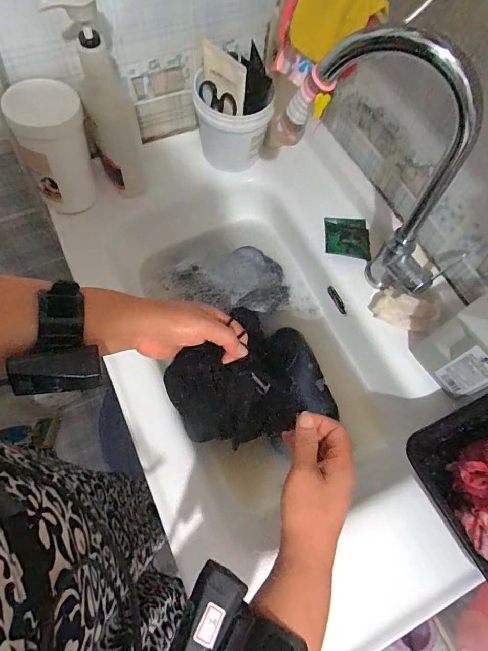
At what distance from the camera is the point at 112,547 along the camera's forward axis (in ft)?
1.52

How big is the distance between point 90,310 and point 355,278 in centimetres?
44.3

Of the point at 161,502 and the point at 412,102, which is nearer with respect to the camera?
the point at 161,502

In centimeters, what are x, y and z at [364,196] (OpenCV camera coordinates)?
(19.7, -21.0, 63.9)

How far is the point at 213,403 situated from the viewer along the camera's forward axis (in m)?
0.59

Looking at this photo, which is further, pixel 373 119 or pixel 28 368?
pixel 373 119

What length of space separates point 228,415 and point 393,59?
530mm

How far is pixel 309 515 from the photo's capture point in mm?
303

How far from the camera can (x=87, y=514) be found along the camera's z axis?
0.43 metres

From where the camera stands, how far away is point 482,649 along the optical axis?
0.64 m

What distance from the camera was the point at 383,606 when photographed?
16.93 inches

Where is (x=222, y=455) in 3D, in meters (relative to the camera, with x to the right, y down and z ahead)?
(-0.032, 0.192, 0.565)

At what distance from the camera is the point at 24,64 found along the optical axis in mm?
530

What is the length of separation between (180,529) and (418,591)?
0.923 ft

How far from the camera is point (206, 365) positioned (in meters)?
0.60

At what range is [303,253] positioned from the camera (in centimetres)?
68.8

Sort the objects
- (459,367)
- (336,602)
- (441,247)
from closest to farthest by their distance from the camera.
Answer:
(336,602) < (459,367) < (441,247)

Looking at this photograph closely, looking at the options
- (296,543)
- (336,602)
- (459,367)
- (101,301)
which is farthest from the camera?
(459,367)

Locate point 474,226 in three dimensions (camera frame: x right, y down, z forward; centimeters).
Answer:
(29.5, -12.6, 50.2)

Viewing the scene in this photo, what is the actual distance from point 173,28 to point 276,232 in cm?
33.2

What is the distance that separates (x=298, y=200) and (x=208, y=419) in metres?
0.40

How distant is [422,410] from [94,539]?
0.46 m

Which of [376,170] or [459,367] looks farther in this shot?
[376,170]
